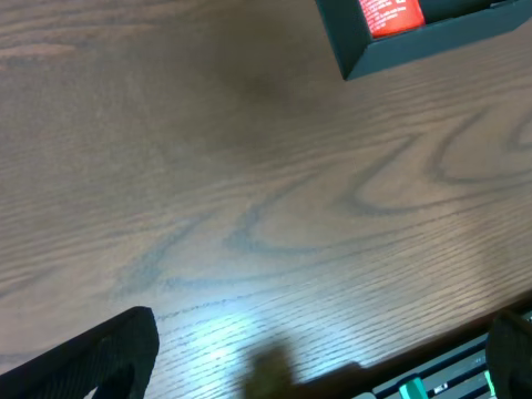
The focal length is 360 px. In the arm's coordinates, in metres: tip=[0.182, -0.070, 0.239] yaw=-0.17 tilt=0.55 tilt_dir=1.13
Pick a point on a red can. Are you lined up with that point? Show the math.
Red can: pixel (385, 20)
Spot straight below the gripper: (275, 255)
Offset right in the picture ≈ 0.082 m
Offset up in the picture ≈ 0.198 m
Picture right, in the arm's axes = (cos(yaw), sin(yaw)) = (cos(-0.17), sin(-0.17)) = (0.986, -0.169)
Picture up, in the arm's axes = (-sin(yaw), cos(yaw)) = (0.169, 0.986)
Move = offset right × picture right + offset up × picture up = 0.082 × (0.986, -0.169) + 0.198 × (0.169, 0.986) = (0.114, 0.181) m
Target = tip + move = (0.182, -0.070) + (0.114, 0.181) = (0.296, 0.111) m
Length of the move = √(0.114² + 0.181²) = 0.214 m
Lined up (within 0.02 m)? 0.214 ≥ 0.02, so no
